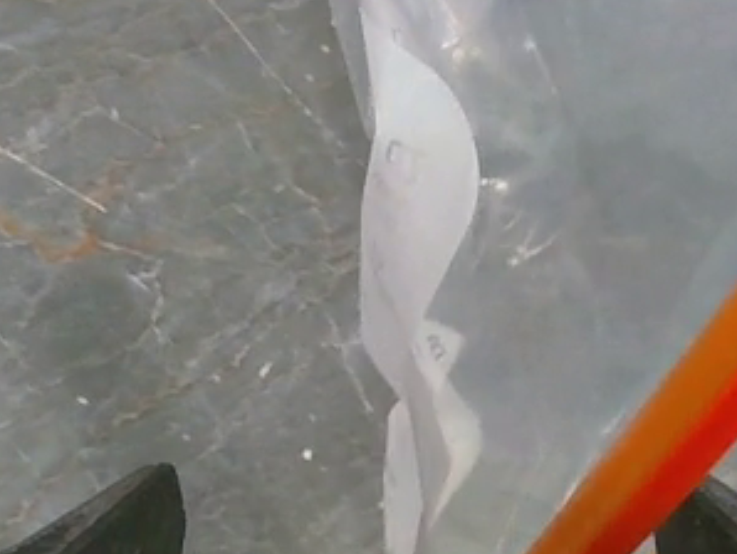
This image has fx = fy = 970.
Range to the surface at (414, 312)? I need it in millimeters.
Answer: 295mm
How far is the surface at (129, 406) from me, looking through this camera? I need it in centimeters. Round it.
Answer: 27cm
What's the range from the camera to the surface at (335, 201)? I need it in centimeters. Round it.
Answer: 30cm
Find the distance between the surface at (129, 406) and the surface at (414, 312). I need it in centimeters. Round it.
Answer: 9cm
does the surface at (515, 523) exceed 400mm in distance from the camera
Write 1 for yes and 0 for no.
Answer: 0
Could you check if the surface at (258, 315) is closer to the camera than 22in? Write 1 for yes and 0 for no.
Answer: 1
